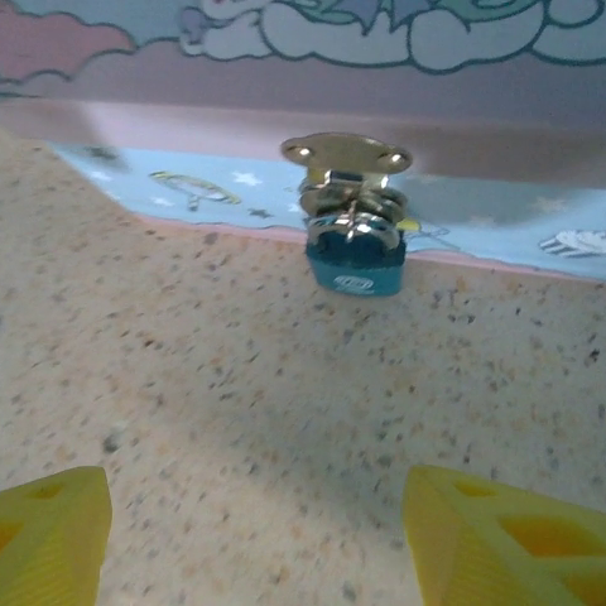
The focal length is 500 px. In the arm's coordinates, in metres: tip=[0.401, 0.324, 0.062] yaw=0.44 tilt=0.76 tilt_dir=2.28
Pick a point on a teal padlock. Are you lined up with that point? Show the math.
Teal padlock: pixel (355, 261)
Spot straight below the gripper: (297, 475)
Gap right in the picture ≈ 0.021 m
Gap up in the picture ≈ 0.052 m
Picture right, in the arm's axes = (cos(yaw), sin(yaw)) = (cos(0.44), sin(0.44)) = (0.905, 0.426)
Picture up, in the arm's axes = (-sin(yaw), cos(yaw)) = (-0.426, 0.905)
Move = gap right * picture right + gap up * picture up = 0.021 * (0.905, 0.426) + 0.052 * (-0.426, 0.905) = (-0.003, 0.056) m
Target = tip + move = (0.401, 0.324) + (-0.003, 0.056) = (0.398, 0.380) m
Length of the move = sqrt((-0.003)^2 + 0.056^2) = 0.056 m
Lined up (within 0.02 m)? 0.056 >= 0.02, so no
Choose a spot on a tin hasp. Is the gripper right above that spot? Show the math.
Tin hasp: pixel (347, 157)
Spot straight below the gripper: (297, 475)
Gap right in the picture ≈ 0.022 m
Gap up in the picture ≈ 0.058 m
Picture right, in the arm's axes = (cos(yaw), sin(yaw)) = (cos(0.44), sin(0.44)) = (0.905, 0.426)
Picture up, in the arm's axes = (-sin(yaw), cos(yaw)) = (-0.426, 0.905)
Move = gap right * picture right + gap up * picture up = 0.022 * (0.905, 0.426) + 0.058 * (-0.426, 0.905) = (-0.005, 0.062) m
Target = tip + move = (0.401, 0.324) + (-0.005, 0.062) = (0.396, 0.386) m
Length of the move = sqrt((-0.005)^2 + 0.062^2) = 0.062 m
Lined up (within 0.02 m)? 0.062 >= 0.02, so no
